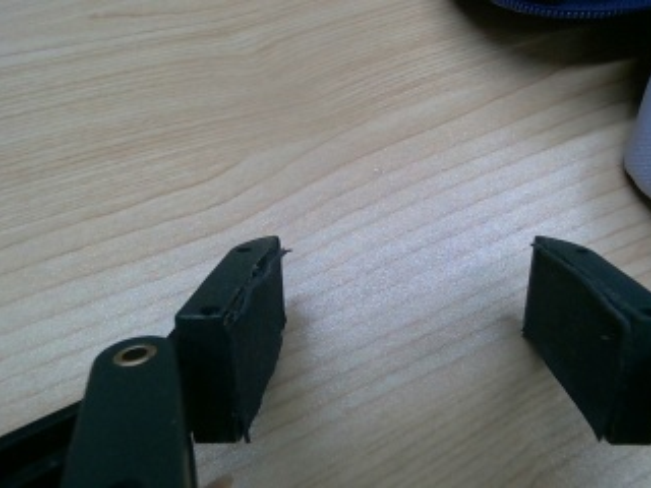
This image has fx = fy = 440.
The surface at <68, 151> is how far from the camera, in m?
0.143 m.
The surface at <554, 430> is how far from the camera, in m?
0.091 m.
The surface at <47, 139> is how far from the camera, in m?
0.146 m.
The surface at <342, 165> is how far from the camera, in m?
0.132 m.
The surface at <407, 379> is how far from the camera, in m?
0.100 m.
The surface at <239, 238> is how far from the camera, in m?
0.122 m.
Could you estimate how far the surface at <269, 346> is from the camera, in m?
0.084 m.
